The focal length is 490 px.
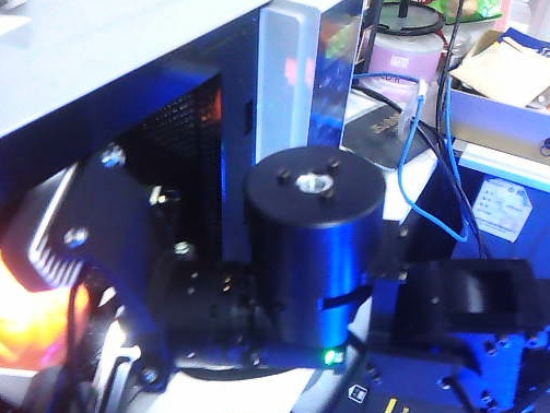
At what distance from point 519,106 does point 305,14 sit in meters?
0.48

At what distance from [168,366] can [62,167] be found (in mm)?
118

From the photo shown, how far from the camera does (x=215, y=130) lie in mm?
269

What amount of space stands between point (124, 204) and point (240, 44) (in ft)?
0.33

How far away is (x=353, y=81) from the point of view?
739mm

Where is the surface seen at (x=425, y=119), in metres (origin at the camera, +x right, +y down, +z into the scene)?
(0.211, -0.122, 0.697)

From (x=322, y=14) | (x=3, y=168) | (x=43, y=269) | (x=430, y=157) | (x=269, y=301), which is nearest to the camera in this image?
(x=3, y=168)

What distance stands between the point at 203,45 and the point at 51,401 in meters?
0.17

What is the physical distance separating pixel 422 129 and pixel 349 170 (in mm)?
505

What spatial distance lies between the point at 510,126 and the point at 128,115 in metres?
0.59

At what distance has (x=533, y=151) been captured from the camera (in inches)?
25.99

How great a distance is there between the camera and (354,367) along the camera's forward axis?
23.5 centimetres

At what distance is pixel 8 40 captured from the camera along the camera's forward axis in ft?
0.67

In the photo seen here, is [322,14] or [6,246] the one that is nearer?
[6,246]

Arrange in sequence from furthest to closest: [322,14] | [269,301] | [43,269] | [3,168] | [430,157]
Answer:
[430,157]
[322,14]
[269,301]
[43,269]
[3,168]

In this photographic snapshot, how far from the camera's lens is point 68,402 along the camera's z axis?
0.724ft

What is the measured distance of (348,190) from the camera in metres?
0.20

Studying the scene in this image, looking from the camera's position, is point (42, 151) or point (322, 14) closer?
point (42, 151)

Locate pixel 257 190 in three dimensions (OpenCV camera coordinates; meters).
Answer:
(-0.007, -0.006, 0.202)

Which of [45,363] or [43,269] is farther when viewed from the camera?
[45,363]

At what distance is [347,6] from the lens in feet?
0.96

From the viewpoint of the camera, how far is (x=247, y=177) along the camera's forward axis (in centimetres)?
21.0

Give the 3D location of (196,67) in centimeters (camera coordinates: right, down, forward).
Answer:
(-3.5, -6.2, 22.7)
